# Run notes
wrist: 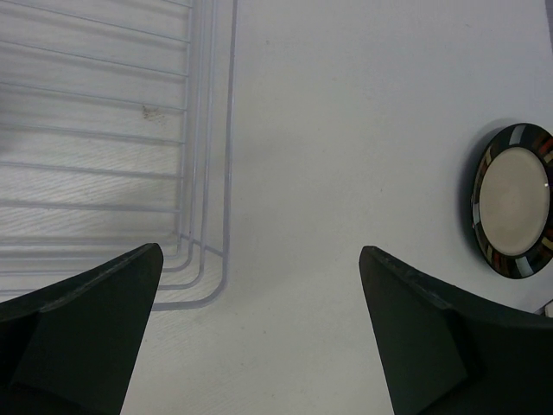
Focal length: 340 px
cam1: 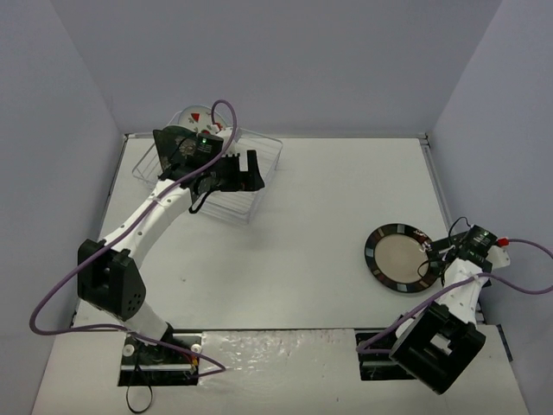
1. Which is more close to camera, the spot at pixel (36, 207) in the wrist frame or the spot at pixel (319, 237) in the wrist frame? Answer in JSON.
{"value": "spot at pixel (36, 207) in the wrist frame"}
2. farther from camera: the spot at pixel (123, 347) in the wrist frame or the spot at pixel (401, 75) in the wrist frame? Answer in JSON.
{"value": "spot at pixel (401, 75) in the wrist frame"}
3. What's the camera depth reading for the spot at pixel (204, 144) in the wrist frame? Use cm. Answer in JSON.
{"value_cm": 32.5}
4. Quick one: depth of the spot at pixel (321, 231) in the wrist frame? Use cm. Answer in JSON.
{"value_cm": 38.1}
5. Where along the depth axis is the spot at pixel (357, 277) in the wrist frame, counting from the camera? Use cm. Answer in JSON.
{"value_cm": 40.4}
